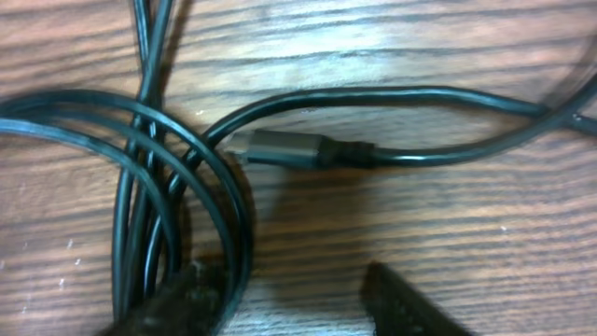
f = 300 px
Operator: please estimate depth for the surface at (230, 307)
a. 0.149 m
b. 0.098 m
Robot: b
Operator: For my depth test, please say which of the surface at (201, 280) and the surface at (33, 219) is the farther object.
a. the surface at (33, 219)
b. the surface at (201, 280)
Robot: a
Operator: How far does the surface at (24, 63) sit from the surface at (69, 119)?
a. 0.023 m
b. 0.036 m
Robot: a
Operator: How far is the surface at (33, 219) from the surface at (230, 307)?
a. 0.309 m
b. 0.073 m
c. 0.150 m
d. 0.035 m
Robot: b
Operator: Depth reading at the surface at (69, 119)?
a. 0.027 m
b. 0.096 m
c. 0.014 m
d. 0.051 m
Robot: b
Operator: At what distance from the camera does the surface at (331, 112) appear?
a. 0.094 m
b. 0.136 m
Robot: a
